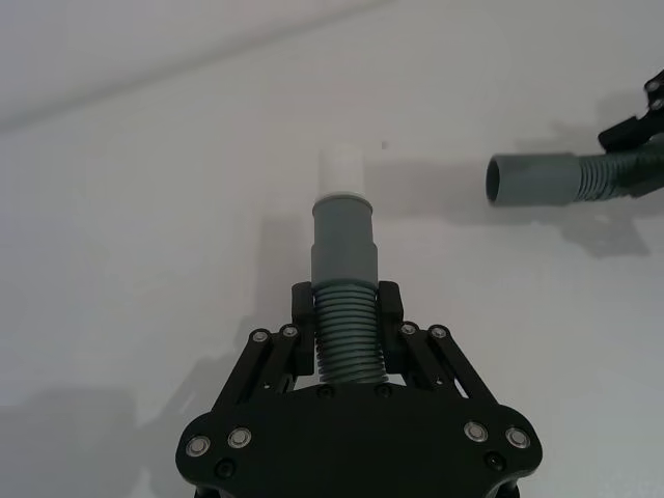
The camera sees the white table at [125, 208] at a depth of 18 cm.
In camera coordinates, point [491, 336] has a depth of 16 cm.
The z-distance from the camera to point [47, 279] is 16 cm.
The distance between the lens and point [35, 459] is 13 cm.
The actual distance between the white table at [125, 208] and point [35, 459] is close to 10 cm.
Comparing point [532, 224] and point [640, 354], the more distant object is point [532, 224].
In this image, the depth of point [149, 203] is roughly 18 cm.
